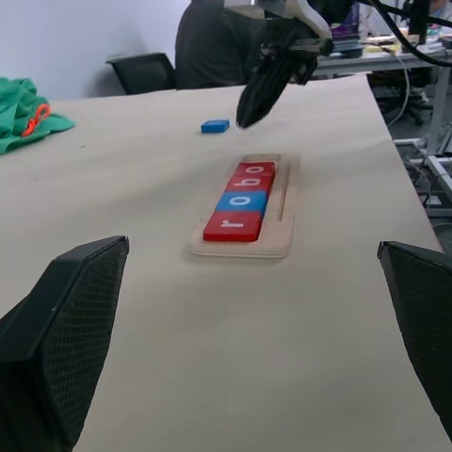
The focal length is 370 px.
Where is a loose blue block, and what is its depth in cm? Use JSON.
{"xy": [215, 125], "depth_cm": 45.1}
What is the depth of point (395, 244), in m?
0.10
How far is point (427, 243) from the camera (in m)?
0.21
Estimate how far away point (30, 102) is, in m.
0.55
